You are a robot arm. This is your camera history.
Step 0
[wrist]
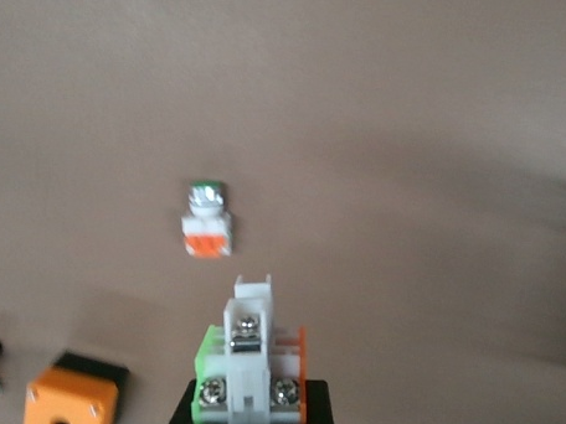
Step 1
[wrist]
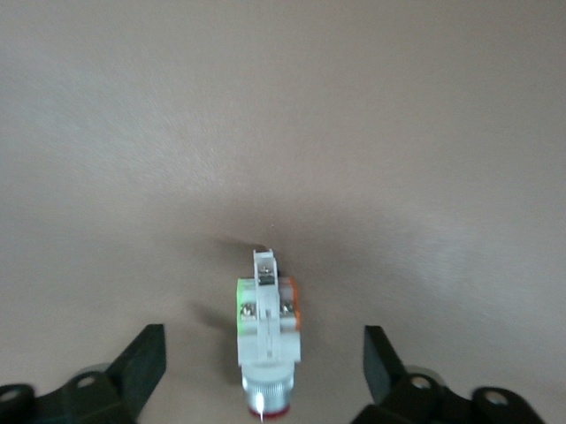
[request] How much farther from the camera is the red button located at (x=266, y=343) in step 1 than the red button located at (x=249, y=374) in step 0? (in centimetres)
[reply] 3.7 cm.
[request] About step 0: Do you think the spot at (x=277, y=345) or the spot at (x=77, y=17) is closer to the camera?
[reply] The spot at (x=277, y=345).
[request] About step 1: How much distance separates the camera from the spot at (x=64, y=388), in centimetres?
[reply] 10.2 cm.
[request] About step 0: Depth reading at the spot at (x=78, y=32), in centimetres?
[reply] 40.5 cm.
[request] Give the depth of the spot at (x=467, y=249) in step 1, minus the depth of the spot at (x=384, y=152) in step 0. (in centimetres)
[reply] -20.6 cm.
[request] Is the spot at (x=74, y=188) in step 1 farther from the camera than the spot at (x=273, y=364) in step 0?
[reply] Yes.
